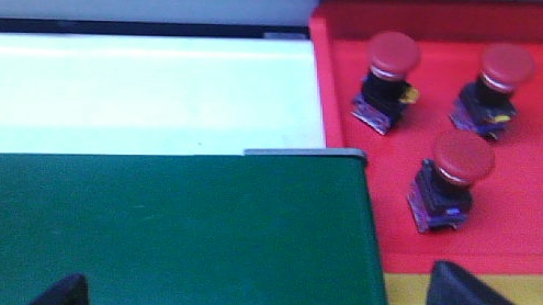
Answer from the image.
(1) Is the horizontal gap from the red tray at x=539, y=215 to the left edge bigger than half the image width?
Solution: Yes.
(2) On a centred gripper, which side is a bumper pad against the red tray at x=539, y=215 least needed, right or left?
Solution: Left.
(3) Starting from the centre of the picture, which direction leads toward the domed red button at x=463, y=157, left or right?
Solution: Right.
